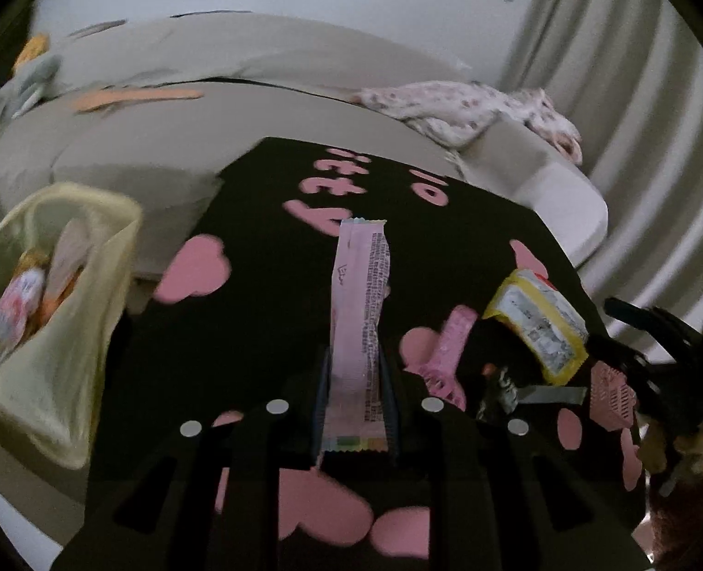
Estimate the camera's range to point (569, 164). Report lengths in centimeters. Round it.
Point (569, 164) sits about 49 cm away.
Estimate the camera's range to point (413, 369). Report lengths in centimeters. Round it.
Point (413, 369) sits about 19 cm away.
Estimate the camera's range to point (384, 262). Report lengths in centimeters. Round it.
Point (384, 262) sits about 14 cm away.
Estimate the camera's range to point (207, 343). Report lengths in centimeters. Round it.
Point (207, 343) sits about 17 cm away.
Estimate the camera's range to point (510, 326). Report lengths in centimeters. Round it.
Point (510, 326) sits about 22 cm away.
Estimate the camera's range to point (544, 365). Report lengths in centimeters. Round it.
Point (544, 365) sits about 20 cm away.
